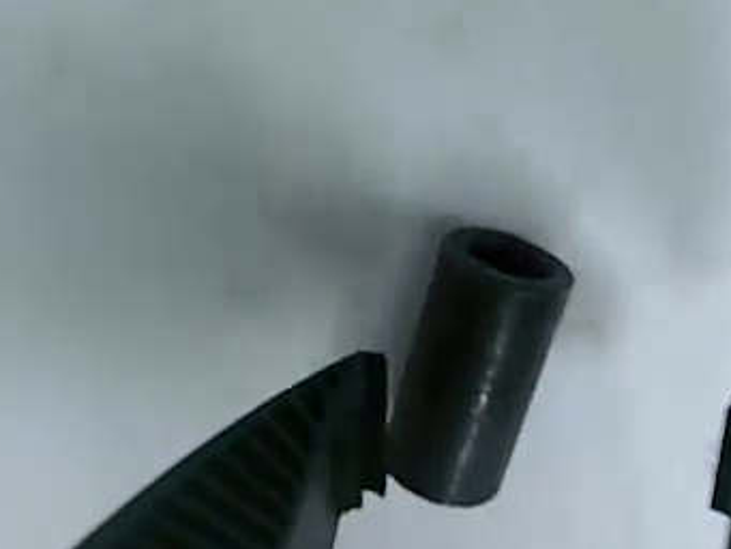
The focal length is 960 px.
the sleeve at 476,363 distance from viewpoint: 0.12 m
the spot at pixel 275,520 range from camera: 0.10 m
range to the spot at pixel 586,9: 0.11 m
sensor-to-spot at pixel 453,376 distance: 0.12 m
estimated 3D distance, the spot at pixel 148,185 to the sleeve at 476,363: 0.05 m
